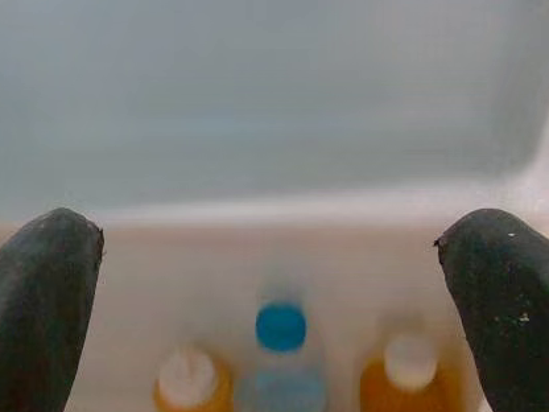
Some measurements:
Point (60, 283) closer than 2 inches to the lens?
No.

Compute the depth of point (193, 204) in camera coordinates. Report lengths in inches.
8.5

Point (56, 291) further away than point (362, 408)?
No.

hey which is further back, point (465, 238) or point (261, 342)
point (261, 342)

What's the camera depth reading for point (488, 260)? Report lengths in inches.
3.4

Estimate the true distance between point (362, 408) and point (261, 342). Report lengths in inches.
3.1

